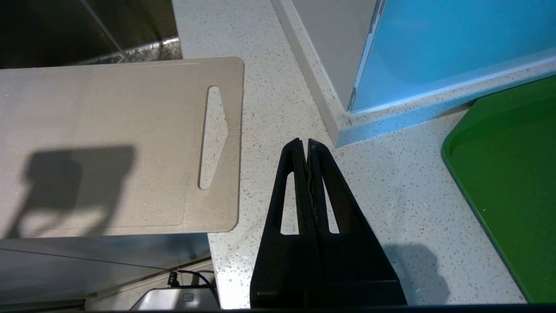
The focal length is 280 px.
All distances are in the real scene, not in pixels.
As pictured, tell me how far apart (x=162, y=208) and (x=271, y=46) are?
294 mm

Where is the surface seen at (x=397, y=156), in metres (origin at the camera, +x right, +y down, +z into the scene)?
(0.148, 0.000, 0.348)

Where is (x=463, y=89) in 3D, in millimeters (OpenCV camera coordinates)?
(216, -78, 324)

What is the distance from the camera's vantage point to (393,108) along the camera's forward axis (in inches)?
12.65

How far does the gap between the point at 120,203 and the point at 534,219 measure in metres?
0.47

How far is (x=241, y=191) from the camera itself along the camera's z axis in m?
0.33

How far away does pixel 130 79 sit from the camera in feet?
1.40

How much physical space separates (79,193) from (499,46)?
0.50m

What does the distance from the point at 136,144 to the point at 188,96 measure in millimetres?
97

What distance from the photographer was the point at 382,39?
0.720 feet

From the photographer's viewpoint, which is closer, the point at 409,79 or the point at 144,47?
the point at 409,79

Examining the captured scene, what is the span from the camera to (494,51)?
0.28 meters

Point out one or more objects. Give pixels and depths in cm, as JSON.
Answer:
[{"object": "cutting board", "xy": [109, 143], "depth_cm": 37.9}]

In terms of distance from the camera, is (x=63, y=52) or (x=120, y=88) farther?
(x=63, y=52)

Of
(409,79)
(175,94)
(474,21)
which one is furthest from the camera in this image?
(175,94)

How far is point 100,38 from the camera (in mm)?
717

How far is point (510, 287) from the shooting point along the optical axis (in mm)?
273

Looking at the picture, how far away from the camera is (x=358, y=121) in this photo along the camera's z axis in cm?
32.0
